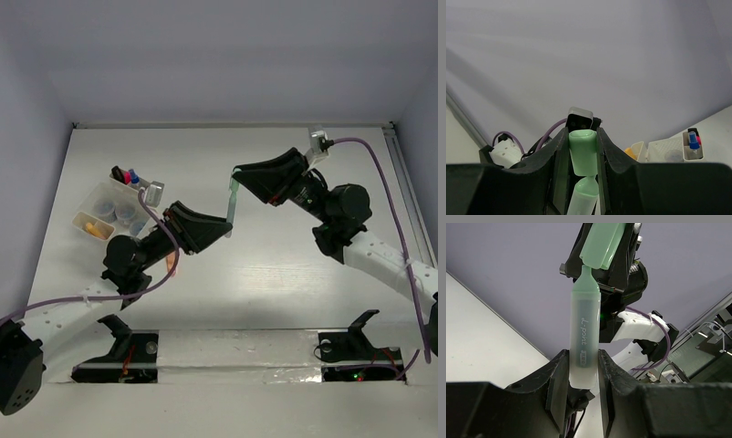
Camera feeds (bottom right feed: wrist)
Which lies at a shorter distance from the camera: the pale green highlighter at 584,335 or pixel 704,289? pale green highlighter at 584,335
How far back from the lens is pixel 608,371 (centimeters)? 9.3
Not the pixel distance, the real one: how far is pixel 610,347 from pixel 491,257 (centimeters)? 62.8
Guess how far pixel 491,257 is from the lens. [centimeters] 69.6
